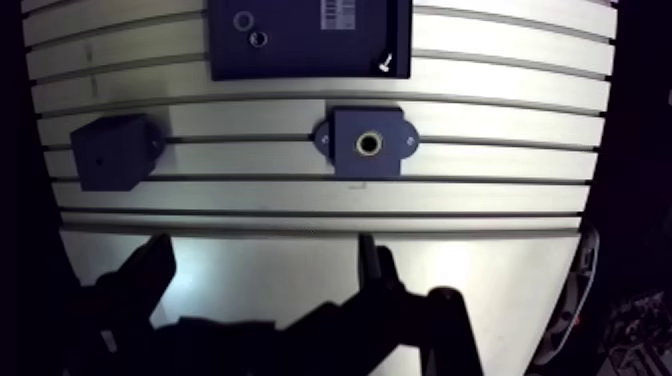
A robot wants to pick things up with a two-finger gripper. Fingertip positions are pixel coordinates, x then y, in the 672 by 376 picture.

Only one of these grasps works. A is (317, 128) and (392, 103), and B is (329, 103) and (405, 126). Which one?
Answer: B

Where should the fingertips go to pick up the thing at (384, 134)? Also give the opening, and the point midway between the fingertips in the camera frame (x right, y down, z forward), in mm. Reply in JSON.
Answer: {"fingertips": [[330, 169], [404, 149]], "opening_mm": 89, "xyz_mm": [41, -45, 443]}

